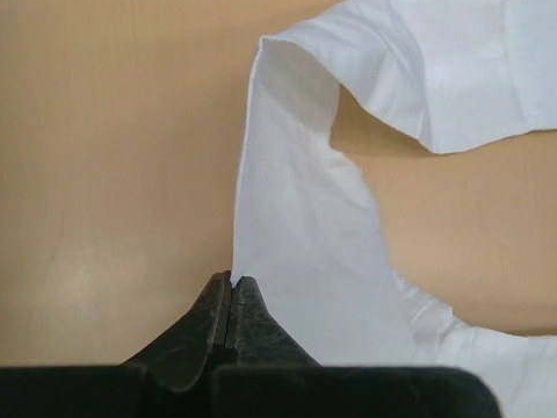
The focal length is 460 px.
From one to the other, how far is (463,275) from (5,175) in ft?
1.030

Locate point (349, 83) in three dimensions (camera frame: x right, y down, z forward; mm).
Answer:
(39, -70, 260)

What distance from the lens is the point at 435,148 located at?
0.330 m

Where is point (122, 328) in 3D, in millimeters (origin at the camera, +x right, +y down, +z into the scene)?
(-98, 75, 277)

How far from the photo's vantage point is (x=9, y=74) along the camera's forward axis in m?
0.292

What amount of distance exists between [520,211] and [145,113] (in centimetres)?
27.6

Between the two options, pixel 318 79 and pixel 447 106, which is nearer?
pixel 318 79

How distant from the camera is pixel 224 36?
1.058 ft

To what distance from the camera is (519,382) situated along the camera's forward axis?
11.60 inches

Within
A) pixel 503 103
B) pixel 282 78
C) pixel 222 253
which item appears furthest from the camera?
pixel 503 103

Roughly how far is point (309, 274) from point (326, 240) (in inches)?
1.07

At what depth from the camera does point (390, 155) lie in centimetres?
32.9

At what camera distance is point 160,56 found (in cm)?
31.2

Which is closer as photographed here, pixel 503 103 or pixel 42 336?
pixel 42 336

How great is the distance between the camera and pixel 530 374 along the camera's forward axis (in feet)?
0.975

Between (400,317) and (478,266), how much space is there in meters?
0.078

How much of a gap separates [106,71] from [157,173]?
78 millimetres

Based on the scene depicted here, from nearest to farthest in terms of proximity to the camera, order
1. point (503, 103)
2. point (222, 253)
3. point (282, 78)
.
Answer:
point (282, 78)
point (222, 253)
point (503, 103)

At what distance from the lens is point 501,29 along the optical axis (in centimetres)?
35.4

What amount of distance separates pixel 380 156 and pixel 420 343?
0.425 ft

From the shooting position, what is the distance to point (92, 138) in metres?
0.294

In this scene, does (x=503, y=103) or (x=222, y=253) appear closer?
(x=222, y=253)

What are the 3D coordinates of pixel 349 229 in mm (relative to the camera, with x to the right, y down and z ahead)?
(44, 13, 289)
